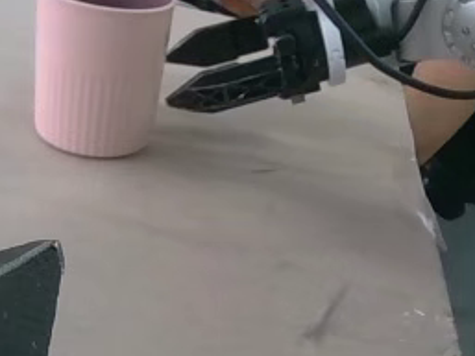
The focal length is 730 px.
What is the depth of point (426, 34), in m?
0.463
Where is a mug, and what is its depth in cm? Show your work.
Position in the image: (100, 63)
Endpoints: (36, 60), (162, 68)
Size in the image = √((162 − 36)² + (68 − 60)²) = 126 px
Real size ≈ 7.2 cm
Depth = focal length × real size / size in the image = 730 × 7.2 / 126 = 41.7 cm
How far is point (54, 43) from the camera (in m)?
0.408
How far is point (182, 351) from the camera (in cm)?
31.4
